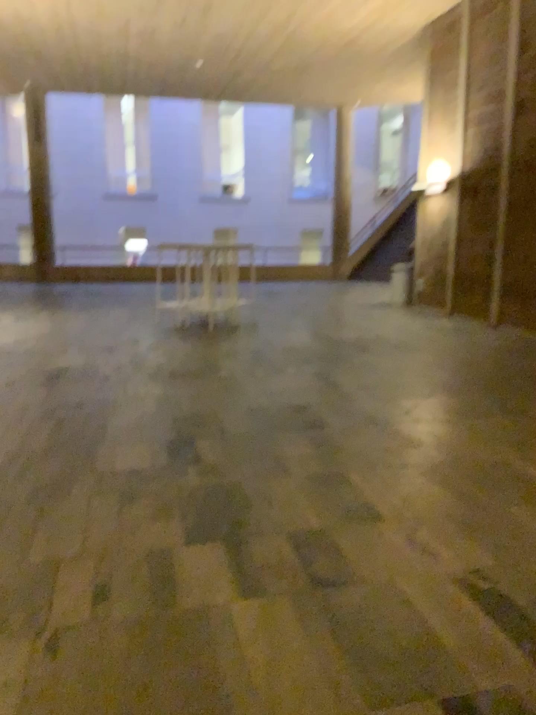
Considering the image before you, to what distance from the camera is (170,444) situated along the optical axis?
3.97m

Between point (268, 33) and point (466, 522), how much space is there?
333cm

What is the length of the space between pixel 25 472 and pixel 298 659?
86.6 inches

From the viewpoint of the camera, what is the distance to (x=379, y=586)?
2352 mm

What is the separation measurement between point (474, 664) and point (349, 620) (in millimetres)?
438

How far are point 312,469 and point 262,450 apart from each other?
446mm

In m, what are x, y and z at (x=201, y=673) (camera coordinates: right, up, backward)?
(-0.20, -1.01, -1.87)

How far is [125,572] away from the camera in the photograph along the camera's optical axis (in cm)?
245

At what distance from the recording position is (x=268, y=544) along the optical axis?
2.68 m

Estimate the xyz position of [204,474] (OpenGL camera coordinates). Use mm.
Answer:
(-365, -725, -3475)

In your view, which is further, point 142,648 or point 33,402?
point 33,402

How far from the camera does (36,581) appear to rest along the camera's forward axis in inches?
94.3

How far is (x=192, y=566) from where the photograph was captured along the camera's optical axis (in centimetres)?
249

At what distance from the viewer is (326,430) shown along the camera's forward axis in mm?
4270

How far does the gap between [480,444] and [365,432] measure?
76 centimetres

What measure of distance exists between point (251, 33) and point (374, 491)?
3.08 m

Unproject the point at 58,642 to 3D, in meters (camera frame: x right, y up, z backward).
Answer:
(-0.70, -0.99, -2.02)

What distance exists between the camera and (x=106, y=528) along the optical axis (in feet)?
9.28

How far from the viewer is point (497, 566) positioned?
251 centimetres
